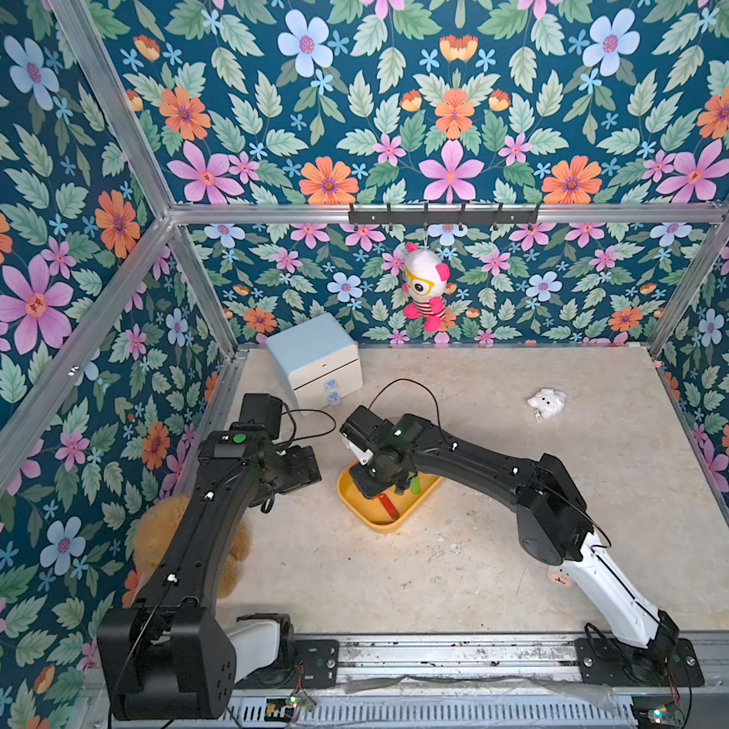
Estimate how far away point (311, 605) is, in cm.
81.9
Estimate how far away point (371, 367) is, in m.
1.196
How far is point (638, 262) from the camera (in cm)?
106.5
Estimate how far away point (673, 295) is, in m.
1.130
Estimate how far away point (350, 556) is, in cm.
87.5
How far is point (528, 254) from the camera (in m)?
1.057
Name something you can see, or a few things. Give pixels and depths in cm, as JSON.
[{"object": "pink white hanging doll", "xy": [426, 275], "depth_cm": 98.1}, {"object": "brown teddy bear", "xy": [158, 523], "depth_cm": 70.1}, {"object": "aluminium front rail", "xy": [386, 682], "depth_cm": 73.1}, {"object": "white plush sheep toy", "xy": [548, 403], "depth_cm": 106.3}]
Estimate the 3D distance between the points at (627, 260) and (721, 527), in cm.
62.1
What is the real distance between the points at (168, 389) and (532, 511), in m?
0.854
